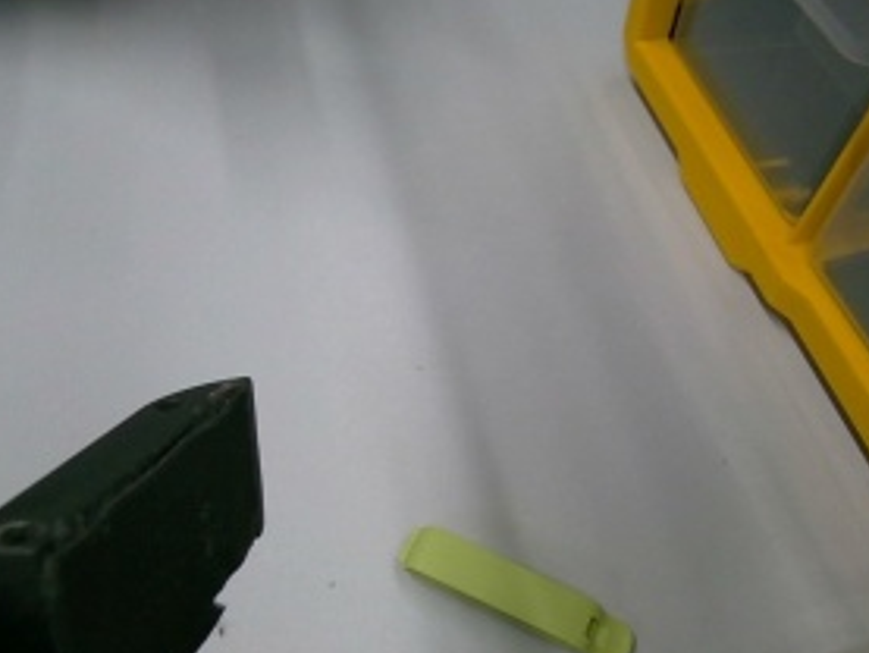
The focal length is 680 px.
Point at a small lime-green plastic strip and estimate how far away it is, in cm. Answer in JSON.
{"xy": [525, 594], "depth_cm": 18.4}
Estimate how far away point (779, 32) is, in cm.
23.4
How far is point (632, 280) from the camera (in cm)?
25.8
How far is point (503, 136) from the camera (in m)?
0.295
